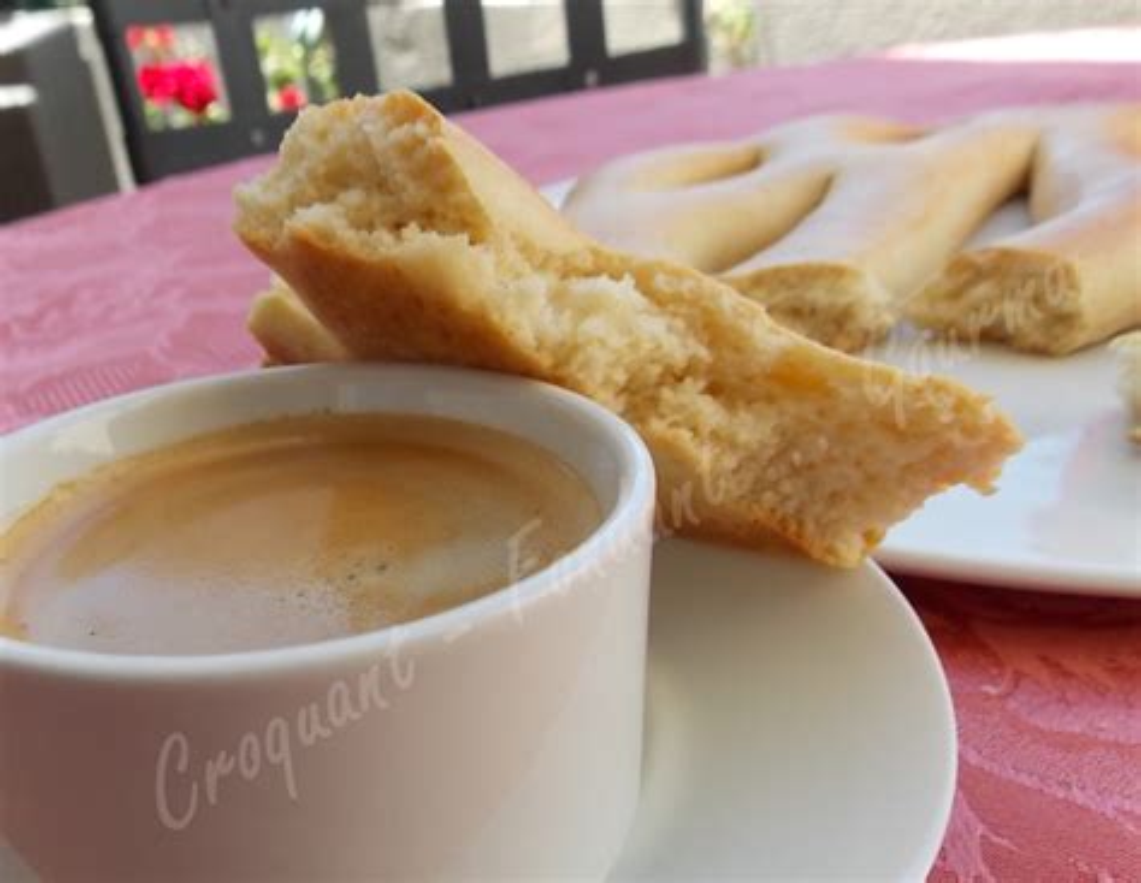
**How much distance separates the camera from the piece of fougasse bread seen at (605, 330)? Give it in cm.**
roughly 20.3 centimetres

**How much does the piece of fougasse bread seen at (605, 330) measure along its longest side? Give it in cm.**
roughly 8.5 centimetres

